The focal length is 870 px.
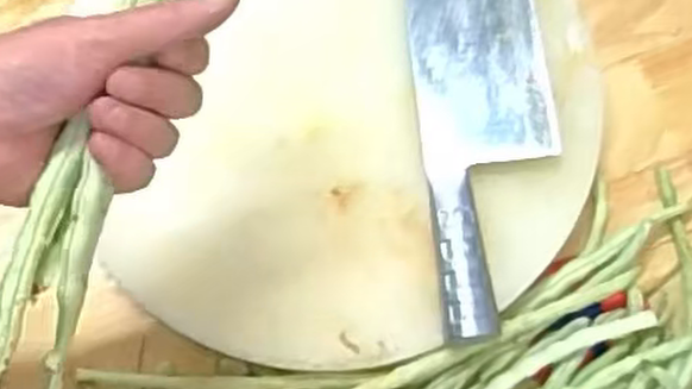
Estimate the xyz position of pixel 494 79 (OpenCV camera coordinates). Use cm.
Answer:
(10.1, -7.8, 58.7)

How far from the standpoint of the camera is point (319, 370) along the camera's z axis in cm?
55.9

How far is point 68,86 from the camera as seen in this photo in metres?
0.38

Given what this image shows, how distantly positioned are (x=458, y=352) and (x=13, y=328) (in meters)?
0.28

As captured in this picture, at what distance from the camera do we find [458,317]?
525 mm

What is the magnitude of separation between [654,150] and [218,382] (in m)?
0.34

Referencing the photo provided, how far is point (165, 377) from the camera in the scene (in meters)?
0.57

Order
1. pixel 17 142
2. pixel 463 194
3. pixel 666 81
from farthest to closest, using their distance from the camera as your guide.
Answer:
1. pixel 666 81
2. pixel 463 194
3. pixel 17 142

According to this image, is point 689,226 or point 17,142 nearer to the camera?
point 17,142

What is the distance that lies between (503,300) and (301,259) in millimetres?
133

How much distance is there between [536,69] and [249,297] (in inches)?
9.67

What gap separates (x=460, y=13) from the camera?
600 mm

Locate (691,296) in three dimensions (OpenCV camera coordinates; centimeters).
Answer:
(23.6, 7.0, 58.7)

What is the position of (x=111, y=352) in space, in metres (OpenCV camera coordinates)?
(-0.151, 0.102, 0.584)

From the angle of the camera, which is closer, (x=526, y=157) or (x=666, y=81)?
(x=526, y=157)

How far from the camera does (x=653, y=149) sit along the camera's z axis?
62.2 centimetres

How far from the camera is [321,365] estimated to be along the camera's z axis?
21.80 inches

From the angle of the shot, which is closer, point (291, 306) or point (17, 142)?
point (17, 142)

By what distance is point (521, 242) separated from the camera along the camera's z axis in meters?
0.56

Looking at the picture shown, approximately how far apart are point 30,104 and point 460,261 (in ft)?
0.89

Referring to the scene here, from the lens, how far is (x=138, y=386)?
573 mm

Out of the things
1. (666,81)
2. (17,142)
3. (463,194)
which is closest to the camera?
(17,142)

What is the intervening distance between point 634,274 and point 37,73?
389 millimetres
